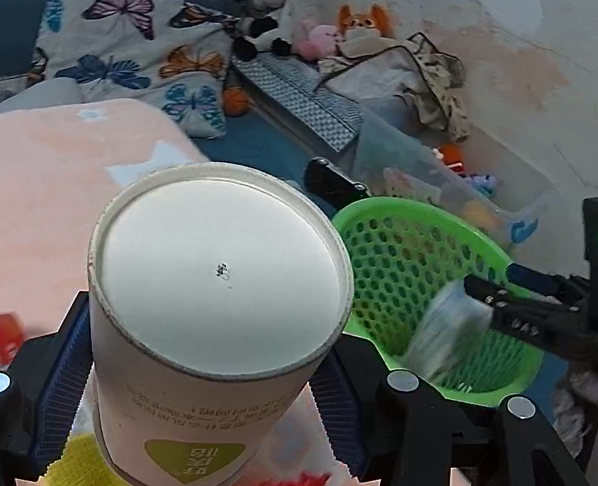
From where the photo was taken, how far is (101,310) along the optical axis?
71 millimetres

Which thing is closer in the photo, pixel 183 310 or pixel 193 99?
pixel 183 310

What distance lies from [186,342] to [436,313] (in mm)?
313

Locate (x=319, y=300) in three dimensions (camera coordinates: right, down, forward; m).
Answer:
(0.004, 0.011, 0.085)

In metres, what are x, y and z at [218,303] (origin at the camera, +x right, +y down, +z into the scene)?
(-0.015, 0.011, 0.078)

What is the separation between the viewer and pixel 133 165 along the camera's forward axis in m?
0.44

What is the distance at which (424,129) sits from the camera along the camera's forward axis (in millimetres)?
1068

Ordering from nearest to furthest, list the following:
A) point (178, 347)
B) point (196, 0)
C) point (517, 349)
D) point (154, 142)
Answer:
point (178, 347)
point (517, 349)
point (154, 142)
point (196, 0)

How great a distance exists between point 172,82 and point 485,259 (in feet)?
3.09

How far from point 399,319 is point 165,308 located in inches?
22.09

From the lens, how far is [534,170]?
0.91 m

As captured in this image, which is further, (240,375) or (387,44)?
(387,44)

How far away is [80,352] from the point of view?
3.46 inches

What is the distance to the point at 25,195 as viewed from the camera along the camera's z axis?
0.36 metres

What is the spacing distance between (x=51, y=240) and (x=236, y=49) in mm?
1119

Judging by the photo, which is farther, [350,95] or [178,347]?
[350,95]

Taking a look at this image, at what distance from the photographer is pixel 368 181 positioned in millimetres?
970

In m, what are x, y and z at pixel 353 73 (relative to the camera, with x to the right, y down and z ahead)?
(0.159, -0.437, 1.075)

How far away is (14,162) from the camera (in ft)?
1.27

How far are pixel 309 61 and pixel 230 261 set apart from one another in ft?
4.02

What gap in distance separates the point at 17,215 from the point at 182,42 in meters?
0.95

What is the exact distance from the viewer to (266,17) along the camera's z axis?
1.24m

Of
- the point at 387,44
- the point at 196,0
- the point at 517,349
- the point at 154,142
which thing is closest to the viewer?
the point at 517,349
